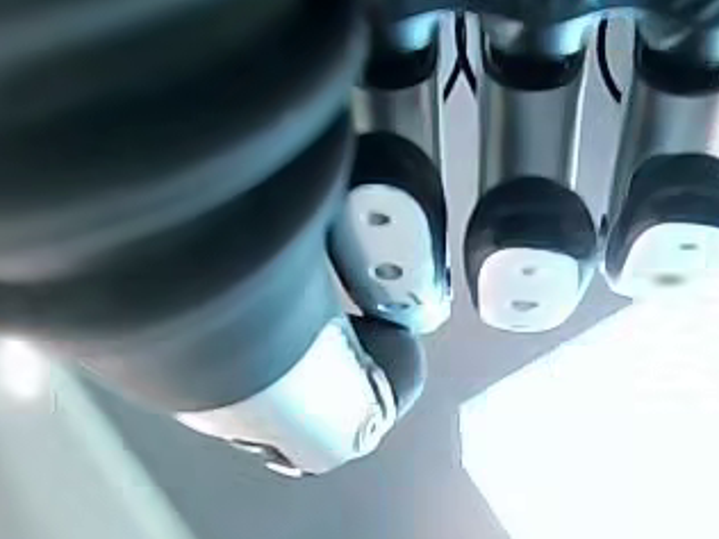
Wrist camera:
[request] Now determine: the spot at pixel (42, 292) or the spot at pixel (708, 253), which is farther from the camera?
[reply] spot at pixel (708, 253)
[request] Need depth of the spot at pixel (540, 321) from the camera. [centimeters] Just the number.
[reply] 12.2
[request] I need the actual distance from the spot at pixel (201, 249) to the spot at pixel (42, 292), not the on-screen one. [centimeters] Just the number.
[reply] 1.4
[request] From where this photo was taken, how far away is the spot at pixel (44, 62), in centimeters? Just the number.
[reply] 5.4
[request] Compute the depth of the spot at pixel (201, 249) in camera coordinates. [centimeters] Just the number.
[reply] 6.6
[request] Estimate the camera's range to the spot at pixel (201, 410). [centimeters] Just the number.
[reply] 8.5
[request] How far off is the spot at pixel (310, 387) from whoever took this picture, in centimeters? Just the number.
[reply] 9.3
[request] What is the distance between the spot at pixel (708, 253) and the spot at pixel (540, 321), measured point to point, in centimeters? Just the number.
[reply] 3.1
